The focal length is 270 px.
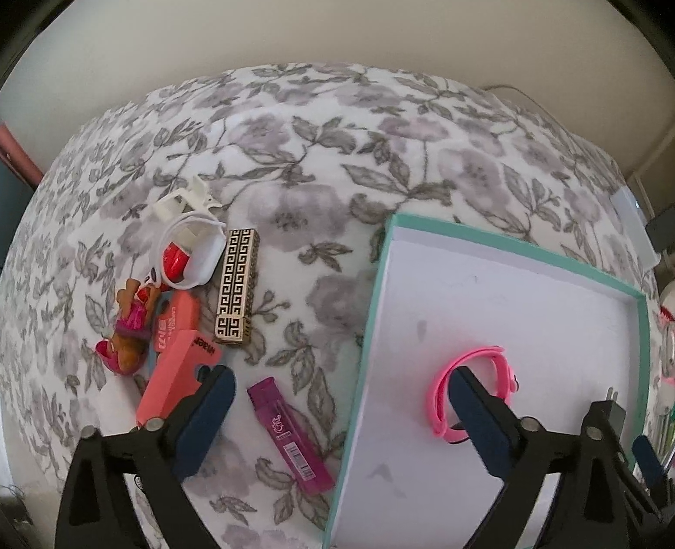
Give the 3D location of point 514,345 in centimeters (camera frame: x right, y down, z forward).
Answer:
(12.7, 4.8, 15.6)

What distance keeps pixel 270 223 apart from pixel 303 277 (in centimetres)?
5.4

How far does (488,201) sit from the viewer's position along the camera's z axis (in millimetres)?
203

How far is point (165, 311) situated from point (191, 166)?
0.156m

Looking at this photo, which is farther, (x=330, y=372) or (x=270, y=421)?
(x=330, y=372)

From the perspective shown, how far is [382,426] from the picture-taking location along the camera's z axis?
0.469 feet

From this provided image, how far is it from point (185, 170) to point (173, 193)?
0.174 ft

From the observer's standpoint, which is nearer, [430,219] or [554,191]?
[430,219]

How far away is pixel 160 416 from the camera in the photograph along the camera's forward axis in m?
0.105

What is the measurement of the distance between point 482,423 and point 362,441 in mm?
92

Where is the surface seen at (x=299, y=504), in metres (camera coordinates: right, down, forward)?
(-0.026, 0.150, 0.126)

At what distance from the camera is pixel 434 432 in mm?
129

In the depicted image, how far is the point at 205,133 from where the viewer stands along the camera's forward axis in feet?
0.826

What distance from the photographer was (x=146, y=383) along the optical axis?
0.157 meters

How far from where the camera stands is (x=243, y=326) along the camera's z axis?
159 mm

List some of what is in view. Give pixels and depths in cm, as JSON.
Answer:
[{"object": "flower-print bedspread", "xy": [341, 139], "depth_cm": 23.3}, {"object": "magenta plastic lighter", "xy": [289, 433], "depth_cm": 13.8}, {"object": "gold-and-black patterned rectangular case", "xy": [237, 295], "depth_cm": 16.6}, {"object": "white plastic clip holder", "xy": [189, 247], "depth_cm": 18.9}]

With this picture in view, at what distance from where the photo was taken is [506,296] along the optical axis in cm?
16.9

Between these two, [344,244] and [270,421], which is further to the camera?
[344,244]
